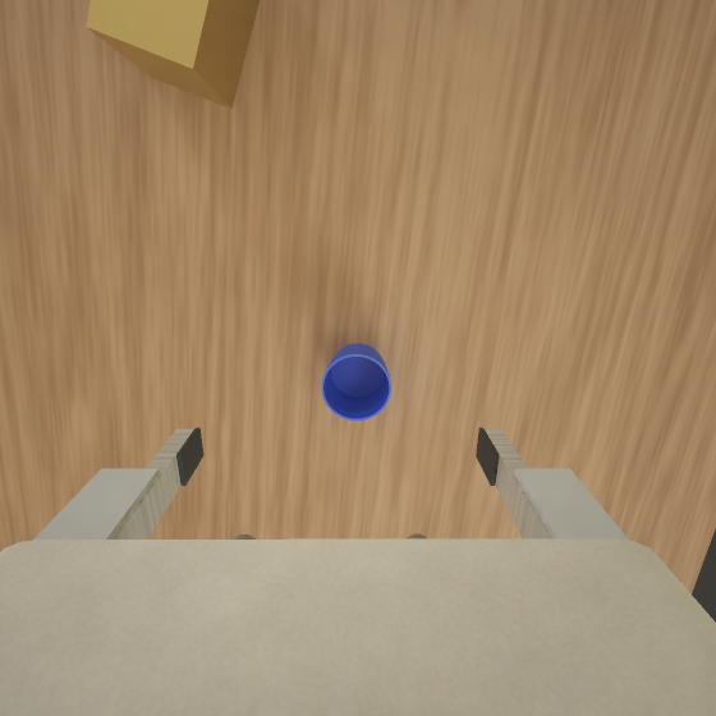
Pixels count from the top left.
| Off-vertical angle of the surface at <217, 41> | 0 degrees |
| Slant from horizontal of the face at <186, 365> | 0 degrees |
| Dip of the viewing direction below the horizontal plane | 75 degrees |
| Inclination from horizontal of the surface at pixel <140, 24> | 0 degrees |
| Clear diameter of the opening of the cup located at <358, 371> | 2 inches |
